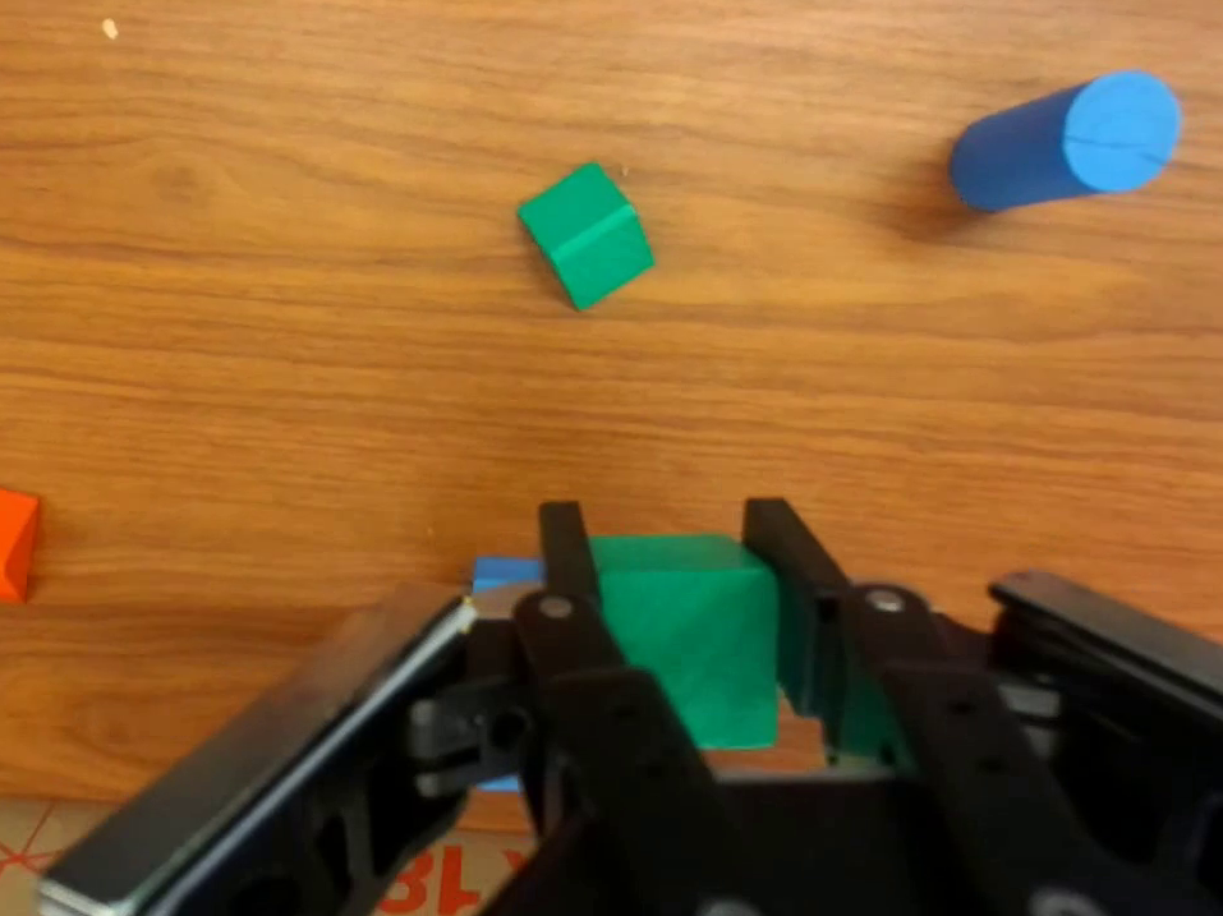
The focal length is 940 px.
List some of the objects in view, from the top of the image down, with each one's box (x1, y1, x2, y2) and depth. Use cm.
- blue cylinder: [950, 72, 1181, 211]; 24.3 cm
- blue block: [472, 557, 543, 594]; 31.9 cm

